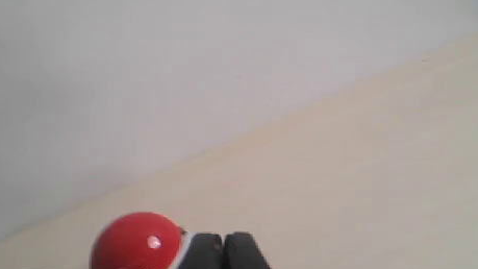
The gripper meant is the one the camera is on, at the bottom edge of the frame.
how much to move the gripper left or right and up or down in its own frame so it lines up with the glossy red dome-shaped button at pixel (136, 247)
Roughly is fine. Move the gripper 7 cm left and 19 cm down.
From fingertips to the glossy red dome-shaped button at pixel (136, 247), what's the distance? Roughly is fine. 35 cm, roughly.
